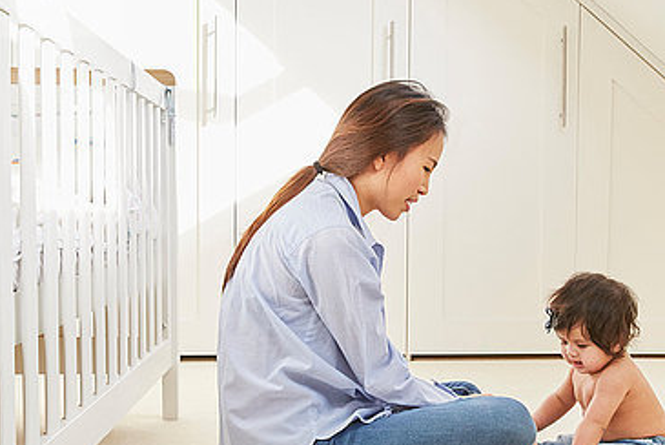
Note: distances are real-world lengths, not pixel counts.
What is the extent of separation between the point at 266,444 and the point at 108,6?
7.03ft

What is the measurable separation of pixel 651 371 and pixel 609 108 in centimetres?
91

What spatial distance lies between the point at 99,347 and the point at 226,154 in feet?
5.58

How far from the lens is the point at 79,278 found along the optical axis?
1546 mm

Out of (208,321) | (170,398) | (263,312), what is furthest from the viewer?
(208,321)

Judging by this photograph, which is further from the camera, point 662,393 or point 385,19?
point 385,19

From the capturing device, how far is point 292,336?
1512 millimetres

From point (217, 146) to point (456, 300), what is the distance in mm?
945

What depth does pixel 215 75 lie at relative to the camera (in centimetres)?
327

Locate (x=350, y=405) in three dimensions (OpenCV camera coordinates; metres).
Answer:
(0.03, 0.29, 1.53)

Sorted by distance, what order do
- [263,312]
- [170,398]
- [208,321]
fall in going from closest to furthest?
[263,312] → [170,398] → [208,321]

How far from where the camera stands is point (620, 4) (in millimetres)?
3214

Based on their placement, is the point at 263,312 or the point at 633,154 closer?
the point at 263,312

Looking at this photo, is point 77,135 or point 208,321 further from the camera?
point 208,321

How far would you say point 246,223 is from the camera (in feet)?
10.8

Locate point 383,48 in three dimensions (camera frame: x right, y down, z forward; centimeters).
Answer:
(17, -58, 327)

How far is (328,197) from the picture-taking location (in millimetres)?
1566

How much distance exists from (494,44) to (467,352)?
1.05 metres

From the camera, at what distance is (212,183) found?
3265 mm

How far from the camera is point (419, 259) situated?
328cm

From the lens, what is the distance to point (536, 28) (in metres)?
3.32

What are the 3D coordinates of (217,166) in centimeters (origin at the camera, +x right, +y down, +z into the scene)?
(-38, -18, 327)

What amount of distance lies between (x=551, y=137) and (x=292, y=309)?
6.58 feet
